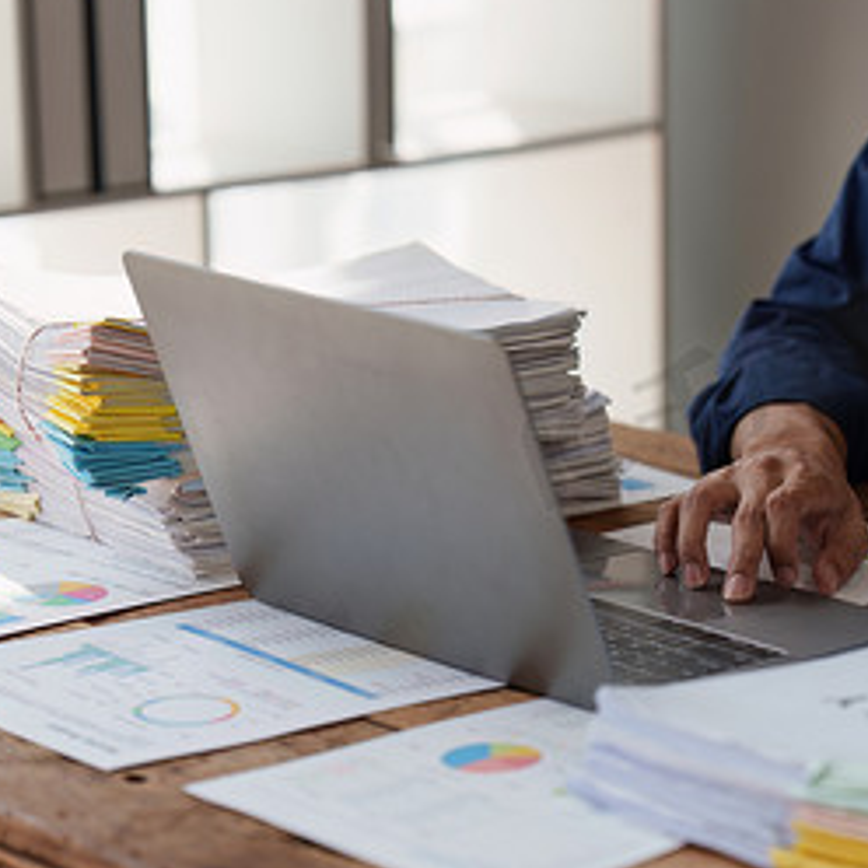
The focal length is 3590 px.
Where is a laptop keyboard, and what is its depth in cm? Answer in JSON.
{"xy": [670, 645], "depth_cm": 176.8}
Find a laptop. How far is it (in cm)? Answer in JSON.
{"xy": [435, 498], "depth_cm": 169.6}
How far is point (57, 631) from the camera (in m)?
1.821
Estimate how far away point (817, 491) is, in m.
1.957
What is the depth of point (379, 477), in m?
1.724
